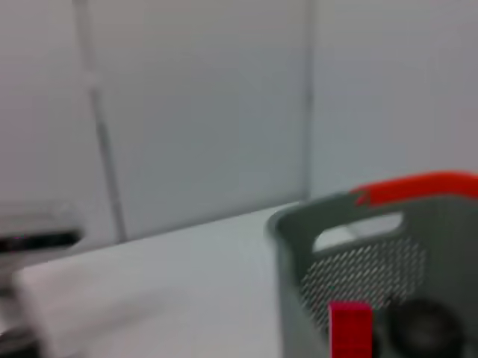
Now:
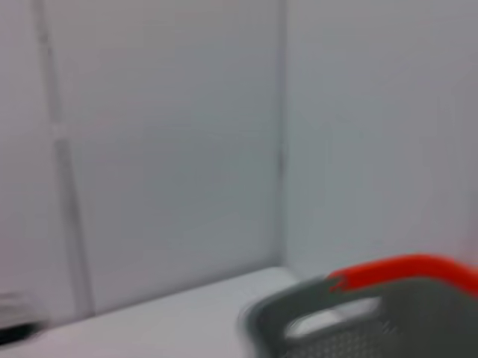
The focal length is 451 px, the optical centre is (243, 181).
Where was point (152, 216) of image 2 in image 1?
[180, 147]
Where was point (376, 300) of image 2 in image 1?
[399, 216]
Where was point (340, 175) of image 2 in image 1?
[368, 102]
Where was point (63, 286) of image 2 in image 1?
[98, 213]
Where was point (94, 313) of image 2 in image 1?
[127, 239]
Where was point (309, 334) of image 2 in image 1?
[332, 246]
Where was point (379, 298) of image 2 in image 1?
[402, 215]
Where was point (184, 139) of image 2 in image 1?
[211, 68]
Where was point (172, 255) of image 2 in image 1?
[200, 186]
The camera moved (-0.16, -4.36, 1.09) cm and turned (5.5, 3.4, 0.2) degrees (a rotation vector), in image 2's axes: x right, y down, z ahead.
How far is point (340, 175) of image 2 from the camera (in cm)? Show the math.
Same point in image 1: (368, 102)
Lens distortion: small
Without the rotation = (368, 102) rotated by (-5.5, -3.4, -0.2) degrees = (338, 146)
Shift in y = 146 - 175 = -29 px
Pixels from centre = 146 - 181 = -35 px
Depth = (focal length * move down - pixels from centre * move ahead) / shift = (451 * (-4.36) - (-35) * 1.09) / (-29) = (-1966.36 - (-38.15)) / (-29) = -1928.21 / (-29) = 66.5 cm
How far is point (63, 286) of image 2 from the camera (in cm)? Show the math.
Same point in image 1: (98, 213)
Lens distortion: small
Without the rotation = (98, 213) rotated by (-5.5, -3.4, -0.2) degrees = (66, 259)
Shift in y = 259 - 286 = -27 px
Pixels from centre = 259 - 181 = 78 px
Depth = (focal length * move down - pixels from centre * move ahead) / shift = (451 * (-4.36) - 78 * 1.09) / (-27) = (-1966.36 - 85.02) / (-27) = -2051.38 / (-27) = 76.0 cm
